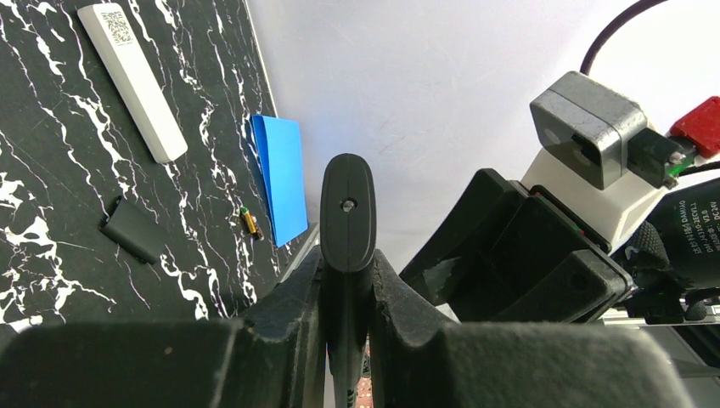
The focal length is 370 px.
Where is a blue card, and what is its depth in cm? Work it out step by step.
Position in the image: (276, 131)
Edge pixels: (273, 117), (296, 236)
Apparent span = √((296 − 273)² + (236 − 117)²) = 121 px
Actual span ≈ 22.9 cm
Distance from the camera = focal length × actual span / apparent span = 370 × 22.9 / 121 = 70.0 cm
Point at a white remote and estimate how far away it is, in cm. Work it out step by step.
Position in the image: (109, 29)
Edge pixels: (118, 89), (151, 71)
Apparent span = √((151 − 118)² + (89 − 71)²) = 38 px
Actual span ≈ 3.6 cm
Distance from the camera = focal length × actual span / apparent span = 370 × 3.6 / 38 = 35.1 cm
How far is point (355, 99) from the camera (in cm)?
73.9
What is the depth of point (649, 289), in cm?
24.7
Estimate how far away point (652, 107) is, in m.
0.634
